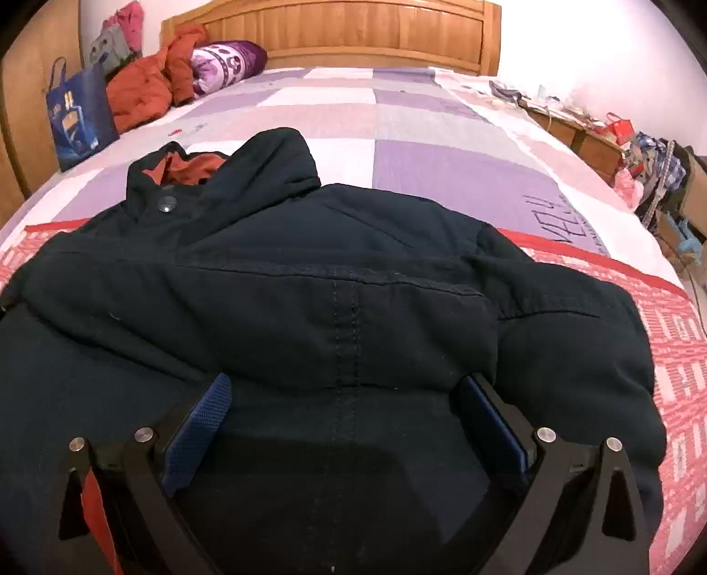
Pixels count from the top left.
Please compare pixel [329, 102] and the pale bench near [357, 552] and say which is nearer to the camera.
no pale bench in this image
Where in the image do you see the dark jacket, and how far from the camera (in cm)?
[311, 284], 10.5cm
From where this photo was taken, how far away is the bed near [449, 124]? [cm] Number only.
50.4
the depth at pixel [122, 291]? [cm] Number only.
11.1
